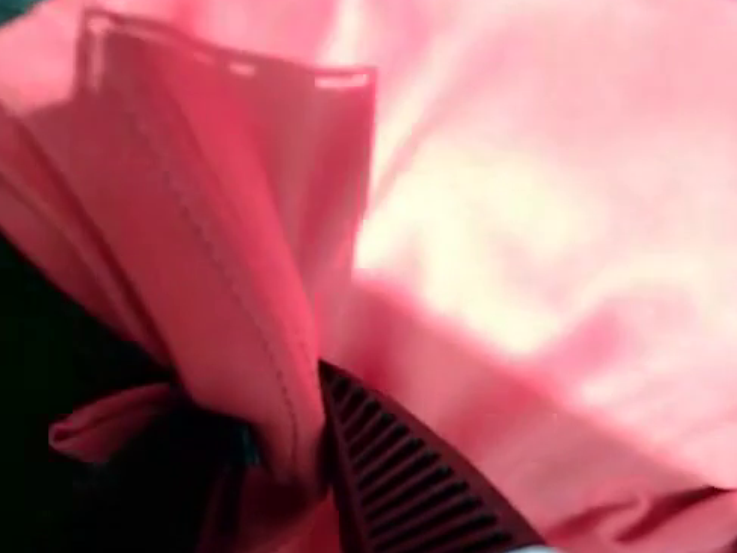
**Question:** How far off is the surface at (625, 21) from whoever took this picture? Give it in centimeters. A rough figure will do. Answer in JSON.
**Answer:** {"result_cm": 12}

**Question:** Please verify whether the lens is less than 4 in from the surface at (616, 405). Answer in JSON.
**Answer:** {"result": false}

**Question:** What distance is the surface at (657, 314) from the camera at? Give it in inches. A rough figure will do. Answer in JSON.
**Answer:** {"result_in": 5}

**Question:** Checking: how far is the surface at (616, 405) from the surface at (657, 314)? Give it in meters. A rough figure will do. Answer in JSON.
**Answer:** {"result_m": 0.02}

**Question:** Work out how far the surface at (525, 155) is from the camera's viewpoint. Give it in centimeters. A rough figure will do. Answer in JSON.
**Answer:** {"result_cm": 12}

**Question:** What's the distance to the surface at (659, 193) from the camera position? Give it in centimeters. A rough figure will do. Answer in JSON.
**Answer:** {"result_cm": 12}

